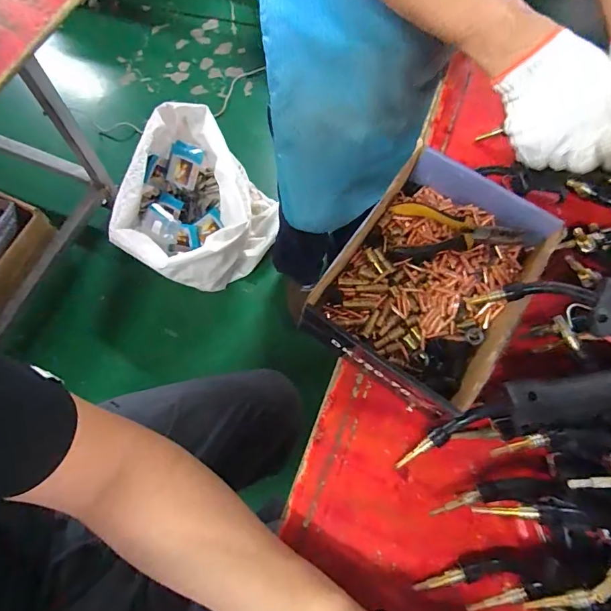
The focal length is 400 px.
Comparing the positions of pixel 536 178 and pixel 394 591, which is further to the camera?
pixel 536 178

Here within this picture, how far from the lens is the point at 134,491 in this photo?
32.3cm

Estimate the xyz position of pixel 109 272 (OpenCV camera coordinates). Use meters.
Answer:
(-0.638, -0.108, 1.271)

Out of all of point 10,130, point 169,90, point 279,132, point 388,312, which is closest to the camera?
point 388,312

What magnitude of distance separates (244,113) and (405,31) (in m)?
1.130

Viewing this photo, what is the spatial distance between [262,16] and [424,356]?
441mm

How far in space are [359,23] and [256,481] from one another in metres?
0.633

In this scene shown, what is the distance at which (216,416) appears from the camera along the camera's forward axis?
568mm

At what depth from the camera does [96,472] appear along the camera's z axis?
31.6 centimetres

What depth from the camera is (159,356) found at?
1205mm

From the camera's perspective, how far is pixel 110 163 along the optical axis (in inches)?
59.25

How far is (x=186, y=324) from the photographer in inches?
49.28

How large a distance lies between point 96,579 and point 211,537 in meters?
0.180

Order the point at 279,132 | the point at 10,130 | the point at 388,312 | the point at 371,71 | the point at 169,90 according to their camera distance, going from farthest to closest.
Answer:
1. the point at 169,90
2. the point at 10,130
3. the point at 279,132
4. the point at 371,71
5. the point at 388,312

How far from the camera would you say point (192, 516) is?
0.330 metres

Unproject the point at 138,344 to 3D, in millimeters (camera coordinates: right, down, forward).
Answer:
(-515, 118, 1212)

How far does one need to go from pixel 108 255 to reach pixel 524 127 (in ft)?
4.005

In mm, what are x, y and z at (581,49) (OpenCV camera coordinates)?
(237, -222, 362)

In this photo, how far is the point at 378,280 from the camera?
47.2 cm

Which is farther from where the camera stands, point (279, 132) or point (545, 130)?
point (279, 132)

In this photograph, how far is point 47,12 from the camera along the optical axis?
0.600 metres

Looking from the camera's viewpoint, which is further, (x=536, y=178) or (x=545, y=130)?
(x=536, y=178)

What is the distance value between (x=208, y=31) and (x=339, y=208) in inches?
52.29
